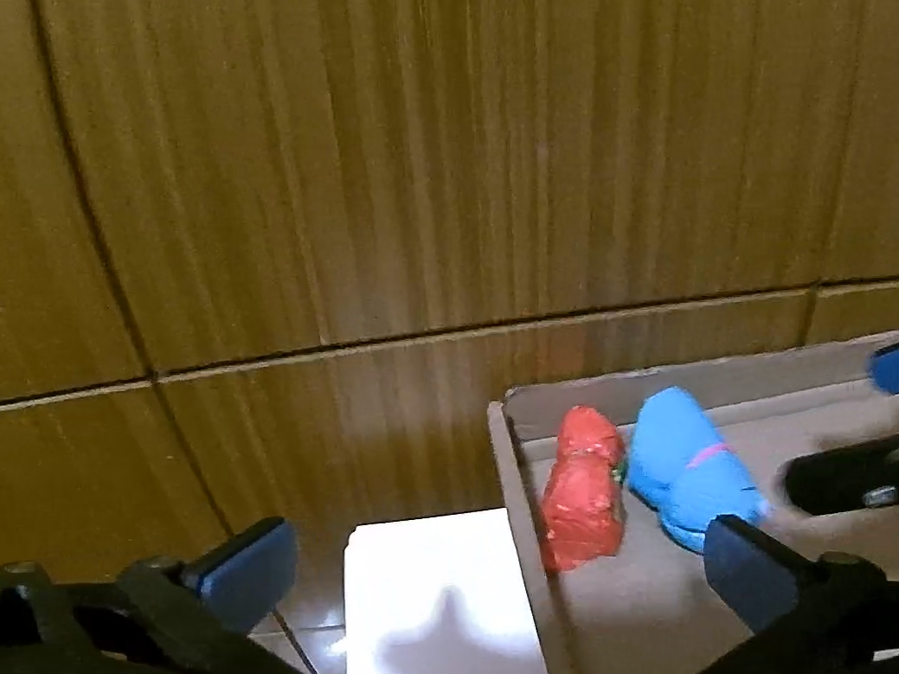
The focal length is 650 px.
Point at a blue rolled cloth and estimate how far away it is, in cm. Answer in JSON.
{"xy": [692, 468], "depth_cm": 28.5}
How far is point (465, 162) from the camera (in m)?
0.258
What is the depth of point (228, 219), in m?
0.254
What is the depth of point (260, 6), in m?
0.203
